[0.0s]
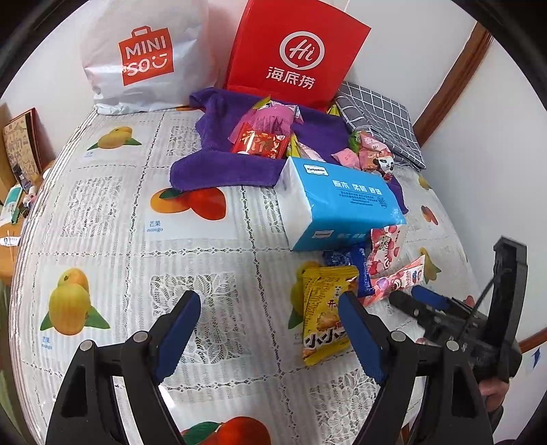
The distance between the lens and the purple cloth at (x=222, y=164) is 21.8 cm.
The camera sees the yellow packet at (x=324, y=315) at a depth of 15.4 cm.
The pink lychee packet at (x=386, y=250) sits 22.2 cm from the camera.
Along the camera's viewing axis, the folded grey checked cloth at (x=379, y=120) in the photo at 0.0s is 45.1 cm out.
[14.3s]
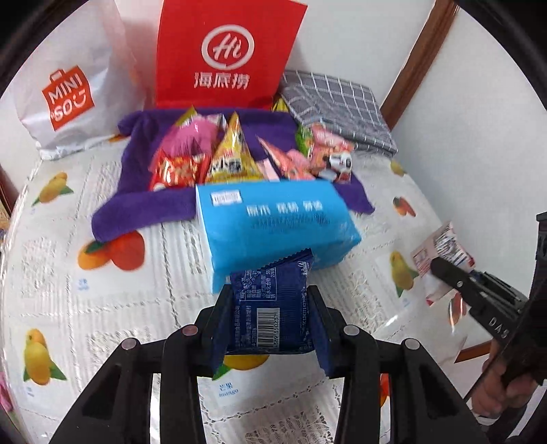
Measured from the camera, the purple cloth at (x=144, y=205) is 18.7 cm away.
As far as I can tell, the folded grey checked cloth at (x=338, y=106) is 42.3 cm from the camera.
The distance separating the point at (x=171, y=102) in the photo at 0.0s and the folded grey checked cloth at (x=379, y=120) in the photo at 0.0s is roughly 51.2 cm.
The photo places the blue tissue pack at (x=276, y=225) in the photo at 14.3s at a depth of 17.7 cm.
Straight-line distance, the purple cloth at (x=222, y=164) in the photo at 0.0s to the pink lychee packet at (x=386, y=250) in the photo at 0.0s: 21.3 cm.
